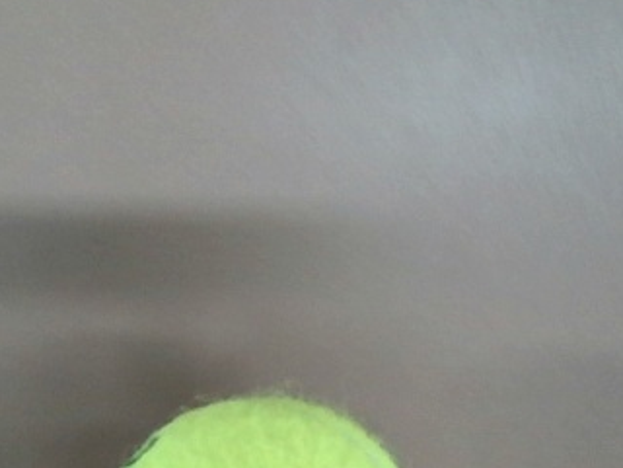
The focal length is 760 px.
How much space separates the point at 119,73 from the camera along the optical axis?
25.4 centimetres

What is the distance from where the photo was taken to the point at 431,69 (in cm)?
25.5

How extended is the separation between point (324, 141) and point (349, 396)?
8.9 cm

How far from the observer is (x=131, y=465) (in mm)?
136

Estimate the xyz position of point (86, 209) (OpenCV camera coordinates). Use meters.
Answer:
(-0.077, -0.008, 0.258)

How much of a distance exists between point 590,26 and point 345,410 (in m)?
0.15

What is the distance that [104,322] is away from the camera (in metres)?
0.26

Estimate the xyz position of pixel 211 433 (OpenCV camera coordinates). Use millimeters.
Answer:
(-18, 36, 134)

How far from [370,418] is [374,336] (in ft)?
0.10

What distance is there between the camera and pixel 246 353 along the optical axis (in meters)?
0.26

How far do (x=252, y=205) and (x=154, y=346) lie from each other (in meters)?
0.06

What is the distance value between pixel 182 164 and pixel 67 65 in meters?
0.05

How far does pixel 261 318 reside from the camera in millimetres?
262

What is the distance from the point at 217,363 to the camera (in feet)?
0.86

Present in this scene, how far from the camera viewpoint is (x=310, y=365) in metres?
0.26

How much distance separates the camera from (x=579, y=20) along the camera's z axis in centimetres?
25.5

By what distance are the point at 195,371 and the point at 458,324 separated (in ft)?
0.31

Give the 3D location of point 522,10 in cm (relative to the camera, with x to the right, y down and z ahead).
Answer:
(7.0, -7.3, 25.4)
